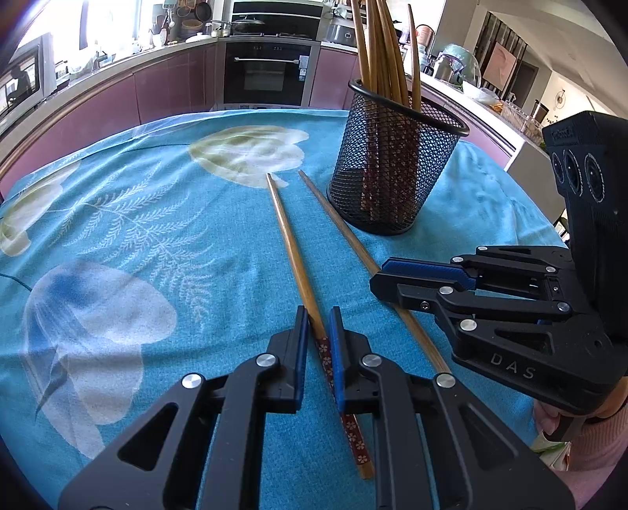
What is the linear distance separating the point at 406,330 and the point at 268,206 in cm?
13.0

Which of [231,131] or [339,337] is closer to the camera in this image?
[339,337]

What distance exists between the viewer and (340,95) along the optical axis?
1945 millimetres

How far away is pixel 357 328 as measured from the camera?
0.430 feet

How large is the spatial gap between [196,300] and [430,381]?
0.399 ft

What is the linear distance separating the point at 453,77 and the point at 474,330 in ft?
5.186

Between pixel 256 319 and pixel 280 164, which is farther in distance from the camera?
pixel 280 164

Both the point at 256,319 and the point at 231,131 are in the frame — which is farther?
the point at 231,131

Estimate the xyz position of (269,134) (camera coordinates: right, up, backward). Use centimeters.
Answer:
(-5.4, 13.6, -24.9)

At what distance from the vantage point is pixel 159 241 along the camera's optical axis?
0.459 feet

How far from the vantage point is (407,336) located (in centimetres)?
13.2

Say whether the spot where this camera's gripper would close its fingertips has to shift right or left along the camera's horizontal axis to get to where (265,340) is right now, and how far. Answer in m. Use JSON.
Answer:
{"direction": "left", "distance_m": 0.026}

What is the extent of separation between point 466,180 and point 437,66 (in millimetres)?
1130

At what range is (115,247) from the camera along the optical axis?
0.128 meters

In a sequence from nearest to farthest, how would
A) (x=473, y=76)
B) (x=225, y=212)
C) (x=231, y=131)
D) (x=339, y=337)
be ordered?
1. (x=339, y=337)
2. (x=225, y=212)
3. (x=231, y=131)
4. (x=473, y=76)

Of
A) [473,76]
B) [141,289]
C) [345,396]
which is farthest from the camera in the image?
[473,76]

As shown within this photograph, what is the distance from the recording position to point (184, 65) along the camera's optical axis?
3.172 ft

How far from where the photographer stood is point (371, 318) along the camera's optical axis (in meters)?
0.137

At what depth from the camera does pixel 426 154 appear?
5.10 inches

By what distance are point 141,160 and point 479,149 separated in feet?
2.004

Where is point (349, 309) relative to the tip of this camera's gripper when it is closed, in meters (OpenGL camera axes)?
(0.019, 0.002, -0.007)

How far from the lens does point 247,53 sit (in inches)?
58.68

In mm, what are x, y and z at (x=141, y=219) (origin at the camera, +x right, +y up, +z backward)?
(-134, 26, -148)

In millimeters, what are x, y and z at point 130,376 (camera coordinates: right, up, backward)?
(-96, -63, -85)

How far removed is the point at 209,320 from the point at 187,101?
5.733 ft

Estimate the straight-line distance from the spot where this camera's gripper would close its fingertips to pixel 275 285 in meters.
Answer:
0.030

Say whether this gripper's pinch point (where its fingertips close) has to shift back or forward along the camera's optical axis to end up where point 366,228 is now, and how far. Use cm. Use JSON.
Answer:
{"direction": "forward", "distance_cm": 4.9}
